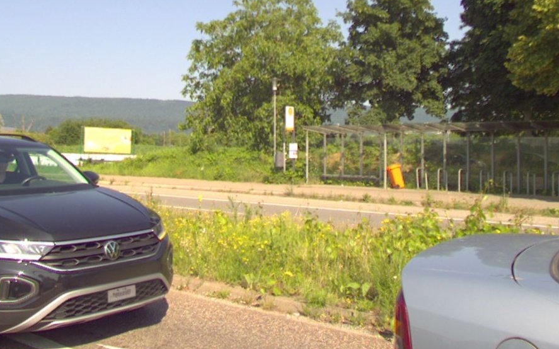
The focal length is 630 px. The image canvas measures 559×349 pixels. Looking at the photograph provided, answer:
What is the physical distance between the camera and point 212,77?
38.0 m

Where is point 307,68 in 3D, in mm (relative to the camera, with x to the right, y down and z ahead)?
(1392, -5279, 32121)

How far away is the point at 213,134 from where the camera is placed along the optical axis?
1449 inches

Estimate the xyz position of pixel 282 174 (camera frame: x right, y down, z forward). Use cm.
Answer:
(12, -4, 2827)

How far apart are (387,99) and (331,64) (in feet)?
11.2

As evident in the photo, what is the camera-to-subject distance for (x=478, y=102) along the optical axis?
33523mm

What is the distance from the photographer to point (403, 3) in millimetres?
31493

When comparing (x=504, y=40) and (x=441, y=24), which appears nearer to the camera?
(x=504, y=40)

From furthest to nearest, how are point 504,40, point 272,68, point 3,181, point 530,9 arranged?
point 272,68
point 504,40
point 530,9
point 3,181

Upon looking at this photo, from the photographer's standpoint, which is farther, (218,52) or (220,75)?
(218,52)

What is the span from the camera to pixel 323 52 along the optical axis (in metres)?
34.4

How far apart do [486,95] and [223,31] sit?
47.0 feet

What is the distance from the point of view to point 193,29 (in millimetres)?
35956

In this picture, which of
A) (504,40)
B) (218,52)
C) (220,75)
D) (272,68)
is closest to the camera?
(504,40)

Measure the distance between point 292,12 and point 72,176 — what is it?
29946 mm

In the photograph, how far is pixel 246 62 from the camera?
3359cm

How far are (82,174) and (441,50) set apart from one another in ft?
92.3

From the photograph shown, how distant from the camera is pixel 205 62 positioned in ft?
121

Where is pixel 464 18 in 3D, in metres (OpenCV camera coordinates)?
(9.46, -7.83, 32.77)

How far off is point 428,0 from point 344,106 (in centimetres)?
708

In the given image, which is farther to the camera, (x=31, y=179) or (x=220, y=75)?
(x=220, y=75)

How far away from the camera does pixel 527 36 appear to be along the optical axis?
981 inches

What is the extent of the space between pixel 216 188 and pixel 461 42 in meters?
19.2
